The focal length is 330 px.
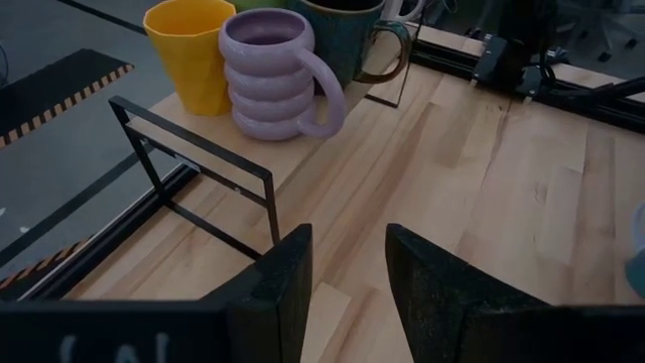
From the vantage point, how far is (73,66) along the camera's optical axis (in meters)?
2.15

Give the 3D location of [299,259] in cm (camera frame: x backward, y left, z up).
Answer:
(-7.8, 0.6, -1.8)

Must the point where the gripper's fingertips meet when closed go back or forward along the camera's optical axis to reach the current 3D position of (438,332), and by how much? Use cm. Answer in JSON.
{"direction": "back", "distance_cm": 4.0}

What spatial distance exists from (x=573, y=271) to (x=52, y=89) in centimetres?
263.4

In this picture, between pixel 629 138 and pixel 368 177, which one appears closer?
pixel 368 177

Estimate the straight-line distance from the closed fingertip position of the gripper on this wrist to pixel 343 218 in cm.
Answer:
35.4

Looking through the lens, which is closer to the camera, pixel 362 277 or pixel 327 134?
pixel 327 134

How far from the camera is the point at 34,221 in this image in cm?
140.3

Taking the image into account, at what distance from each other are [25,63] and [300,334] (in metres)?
2.98

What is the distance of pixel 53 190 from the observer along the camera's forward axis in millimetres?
1511

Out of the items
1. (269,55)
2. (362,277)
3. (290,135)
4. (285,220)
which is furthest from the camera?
(285,220)

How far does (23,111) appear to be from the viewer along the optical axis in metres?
1.85

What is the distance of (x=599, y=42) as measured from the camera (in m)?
2.52

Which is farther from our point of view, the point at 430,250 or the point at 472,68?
the point at 472,68

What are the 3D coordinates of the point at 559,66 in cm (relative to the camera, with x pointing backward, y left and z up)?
(-72.9, -53.1, 26.8)

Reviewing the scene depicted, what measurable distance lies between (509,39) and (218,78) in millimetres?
552

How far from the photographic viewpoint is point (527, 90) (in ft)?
2.08

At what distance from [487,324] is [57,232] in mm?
1762

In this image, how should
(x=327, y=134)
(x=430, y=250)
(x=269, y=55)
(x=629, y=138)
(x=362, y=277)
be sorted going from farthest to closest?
(x=629, y=138) → (x=362, y=277) → (x=327, y=134) → (x=269, y=55) → (x=430, y=250)

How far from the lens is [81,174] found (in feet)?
5.16

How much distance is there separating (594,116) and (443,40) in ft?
1.16

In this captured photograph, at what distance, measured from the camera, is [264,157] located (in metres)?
0.33

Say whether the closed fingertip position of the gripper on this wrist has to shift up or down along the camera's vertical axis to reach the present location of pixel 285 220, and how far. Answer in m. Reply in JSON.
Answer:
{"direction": "down", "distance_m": 0.031}

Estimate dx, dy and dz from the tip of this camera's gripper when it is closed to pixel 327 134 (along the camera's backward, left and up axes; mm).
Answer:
(-199, 8, 66)

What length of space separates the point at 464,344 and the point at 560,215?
52.5 centimetres

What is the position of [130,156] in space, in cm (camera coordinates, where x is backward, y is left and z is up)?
(-165.6, 99.1, 14.3)

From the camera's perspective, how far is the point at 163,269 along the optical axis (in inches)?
16.01
